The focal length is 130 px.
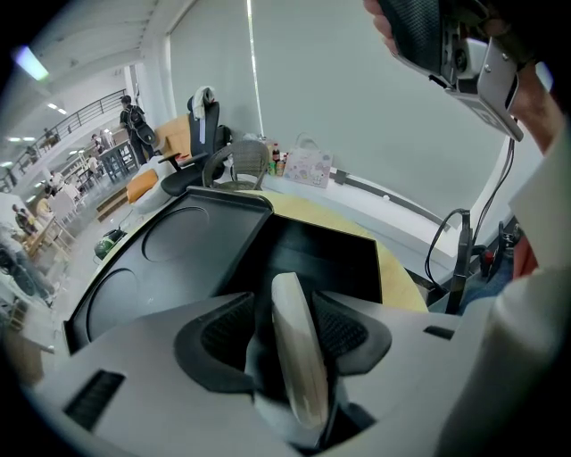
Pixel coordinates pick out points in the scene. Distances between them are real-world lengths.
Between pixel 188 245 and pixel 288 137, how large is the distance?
132.8cm

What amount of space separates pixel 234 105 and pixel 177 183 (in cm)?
111.6

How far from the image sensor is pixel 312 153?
2.955 feet

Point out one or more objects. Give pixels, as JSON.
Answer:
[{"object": "pale remote", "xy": [296, 357]}]

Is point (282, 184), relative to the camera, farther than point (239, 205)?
Yes

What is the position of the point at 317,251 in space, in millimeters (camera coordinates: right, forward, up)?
(40, 168, -31)

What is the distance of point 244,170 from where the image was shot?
112.2 cm

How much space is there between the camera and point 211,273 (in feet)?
0.33

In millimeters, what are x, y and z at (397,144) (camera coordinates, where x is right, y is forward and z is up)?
(723, 642, 539)

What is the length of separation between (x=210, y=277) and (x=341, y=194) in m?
1.01

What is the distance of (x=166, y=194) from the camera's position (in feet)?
5.71

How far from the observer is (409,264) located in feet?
2.46

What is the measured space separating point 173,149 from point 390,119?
347.1cm

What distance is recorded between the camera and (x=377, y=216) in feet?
2.50

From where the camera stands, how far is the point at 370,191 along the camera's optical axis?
3.077ft

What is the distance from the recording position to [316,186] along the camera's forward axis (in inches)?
39.74

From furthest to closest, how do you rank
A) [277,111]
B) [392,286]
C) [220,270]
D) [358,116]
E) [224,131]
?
[224,131], [277,111], [358,116], [392,286], [220,270]

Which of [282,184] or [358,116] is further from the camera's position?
[282,184]
